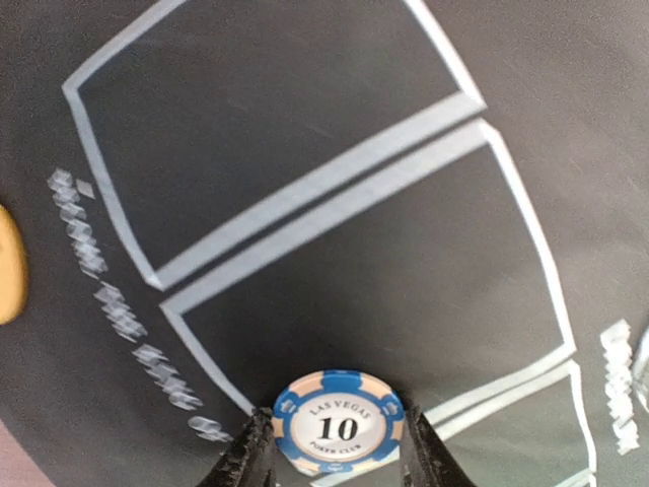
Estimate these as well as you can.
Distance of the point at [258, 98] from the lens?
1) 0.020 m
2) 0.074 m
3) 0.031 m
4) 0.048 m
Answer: 2)
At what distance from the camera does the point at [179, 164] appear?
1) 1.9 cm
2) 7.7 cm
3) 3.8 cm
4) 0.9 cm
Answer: 2)
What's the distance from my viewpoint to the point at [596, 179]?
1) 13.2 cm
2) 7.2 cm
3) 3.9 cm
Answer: 2)
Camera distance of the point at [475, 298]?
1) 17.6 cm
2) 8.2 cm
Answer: 2)
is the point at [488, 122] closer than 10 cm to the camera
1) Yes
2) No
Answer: 1)
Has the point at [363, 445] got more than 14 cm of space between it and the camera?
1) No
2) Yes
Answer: 1)
